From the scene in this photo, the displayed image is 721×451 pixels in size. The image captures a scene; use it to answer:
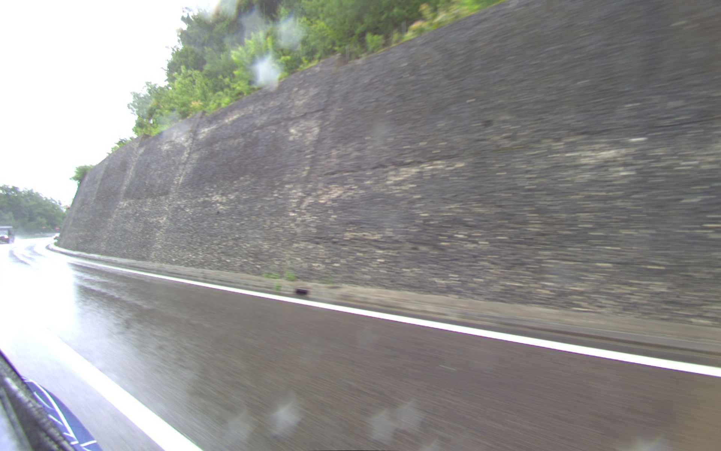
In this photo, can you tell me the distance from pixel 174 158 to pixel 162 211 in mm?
2993

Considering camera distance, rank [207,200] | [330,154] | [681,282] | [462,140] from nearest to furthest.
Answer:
[681,282]
[462,140]
[330,154]
[207,200]

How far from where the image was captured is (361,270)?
346 inches

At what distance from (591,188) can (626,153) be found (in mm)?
699

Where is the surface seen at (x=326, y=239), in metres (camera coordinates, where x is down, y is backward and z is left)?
(0.39, -9.78, 0.73)

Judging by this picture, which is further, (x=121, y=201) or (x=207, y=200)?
(x=121, y=201)

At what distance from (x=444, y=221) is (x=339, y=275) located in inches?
117

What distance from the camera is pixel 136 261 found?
18638 millimetres

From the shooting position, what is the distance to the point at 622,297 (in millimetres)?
5474

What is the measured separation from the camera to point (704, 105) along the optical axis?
539 centimetres

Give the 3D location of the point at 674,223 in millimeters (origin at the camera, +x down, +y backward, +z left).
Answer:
(-19, -5351, -4566)

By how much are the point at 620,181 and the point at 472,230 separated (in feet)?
8.03

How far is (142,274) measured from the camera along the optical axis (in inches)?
550

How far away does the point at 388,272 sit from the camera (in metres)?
8.21

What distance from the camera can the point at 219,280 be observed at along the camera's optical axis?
11428 millimetres

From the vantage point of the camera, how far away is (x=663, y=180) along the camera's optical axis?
551 cm

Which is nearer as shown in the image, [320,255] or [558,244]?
[558,244]

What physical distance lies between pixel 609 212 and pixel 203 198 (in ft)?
46.6

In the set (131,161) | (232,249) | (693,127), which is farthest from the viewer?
(131,161)

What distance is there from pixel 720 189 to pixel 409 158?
17.3ft

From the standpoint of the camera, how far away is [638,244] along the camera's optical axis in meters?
5.52

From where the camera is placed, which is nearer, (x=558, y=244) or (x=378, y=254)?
(x=558, y=244)

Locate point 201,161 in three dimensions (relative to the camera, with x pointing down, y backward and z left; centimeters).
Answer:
(-275, -1680, 686)
